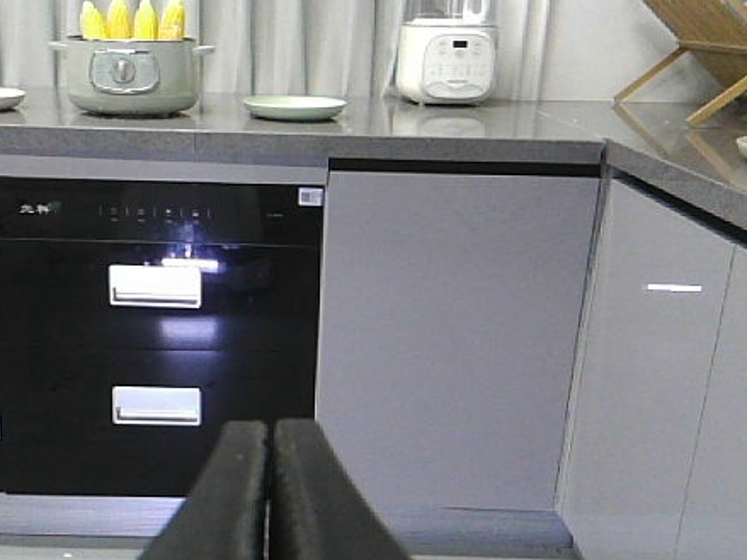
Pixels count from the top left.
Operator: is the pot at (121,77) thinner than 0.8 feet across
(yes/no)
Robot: yes
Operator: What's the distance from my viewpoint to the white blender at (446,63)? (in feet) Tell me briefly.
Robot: Approximately 5.8 feet.
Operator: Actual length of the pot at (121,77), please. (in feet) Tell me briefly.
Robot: I make the pot at (121,77) about 0.8 feet.
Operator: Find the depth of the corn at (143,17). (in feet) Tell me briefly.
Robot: Roughly 5.3 feet from the viewpoint.
